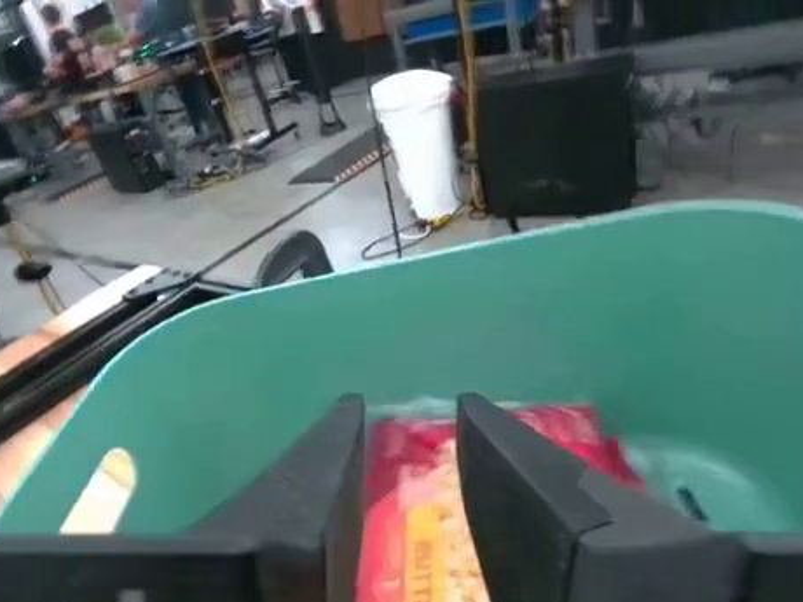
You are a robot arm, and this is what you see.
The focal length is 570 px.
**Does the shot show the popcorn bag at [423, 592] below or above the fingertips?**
below

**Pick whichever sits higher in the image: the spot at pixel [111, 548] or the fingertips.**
the fingertips

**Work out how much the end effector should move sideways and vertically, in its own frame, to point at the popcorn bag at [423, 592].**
right by 1.0 centimeters; down by 10.0 centimeters

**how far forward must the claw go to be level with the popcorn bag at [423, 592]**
5.1 centimeters

